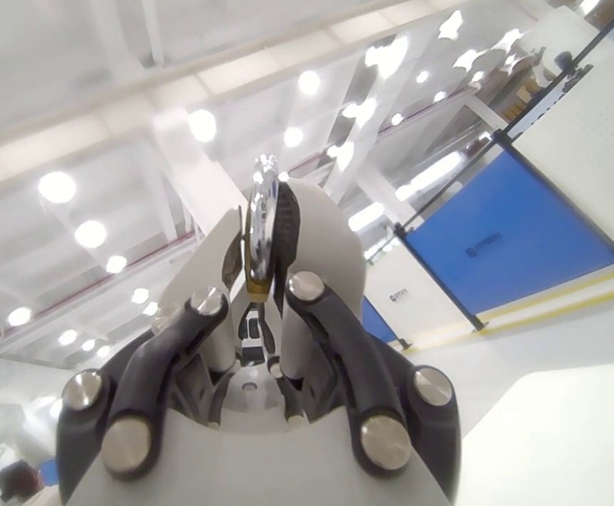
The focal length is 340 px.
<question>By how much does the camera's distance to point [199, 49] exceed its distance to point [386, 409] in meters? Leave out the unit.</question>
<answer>2.87</answer>
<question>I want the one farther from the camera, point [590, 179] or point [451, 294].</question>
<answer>point [451, 294]</answer>
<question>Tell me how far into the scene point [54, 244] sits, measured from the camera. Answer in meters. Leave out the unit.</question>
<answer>3.56</answer>
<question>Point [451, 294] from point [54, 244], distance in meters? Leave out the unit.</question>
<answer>4.26</answer>
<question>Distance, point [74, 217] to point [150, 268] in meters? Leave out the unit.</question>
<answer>1.68</answer>
